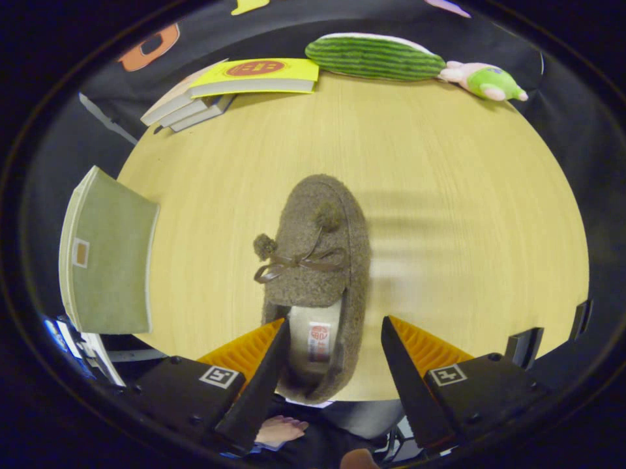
Operator: Could you estimate how far the table at x=465, y=195 is from the camera?
Robot: About 22.9 cm
Operator: Straight-line distance, the table at x=465, y=195 to pixel x=266, y=366?
Robot: About 30.1 cm
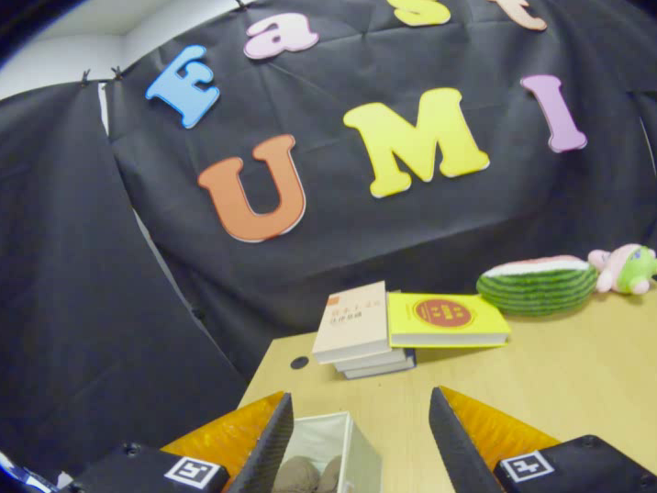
Operator: Could you estimate how far the table at x=586, y=380 is from the camera?
Robot: About 34.0 cm
Operator: Straight-line distance, pixel x=294, y=387 to pixel x=110, y=237?
Robot: About 82.5 cm
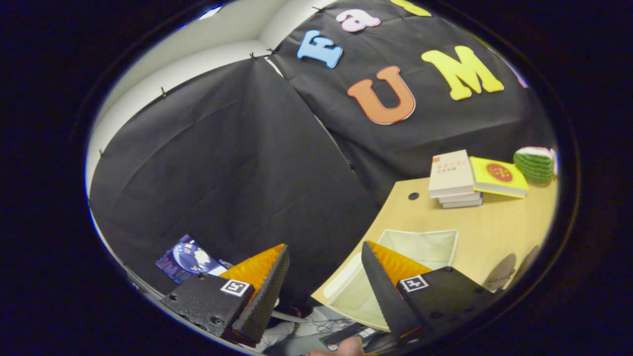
Operator: Could you estimate how far the tan book at x=449, y=172 is from the camera?
Robot: About 48.5 cm
Operator: Straight-line distance, the tan book at x=449, y=172 to pixel x=303, y=211?
Robot: About 79.7 cm
